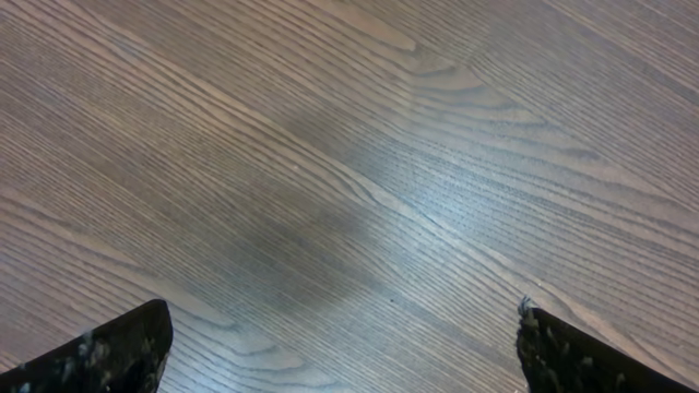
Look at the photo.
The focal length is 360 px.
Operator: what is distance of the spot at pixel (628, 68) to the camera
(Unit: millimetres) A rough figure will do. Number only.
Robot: 308
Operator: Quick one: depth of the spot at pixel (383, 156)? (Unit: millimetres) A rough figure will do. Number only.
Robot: 303
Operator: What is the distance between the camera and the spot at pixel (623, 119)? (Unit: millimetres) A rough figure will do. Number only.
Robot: 307
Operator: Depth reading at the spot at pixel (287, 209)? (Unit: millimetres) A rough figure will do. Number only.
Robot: 302
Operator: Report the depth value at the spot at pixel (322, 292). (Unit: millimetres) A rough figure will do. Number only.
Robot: 302
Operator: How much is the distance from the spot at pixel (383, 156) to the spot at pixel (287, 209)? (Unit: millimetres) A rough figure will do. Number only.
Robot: 93
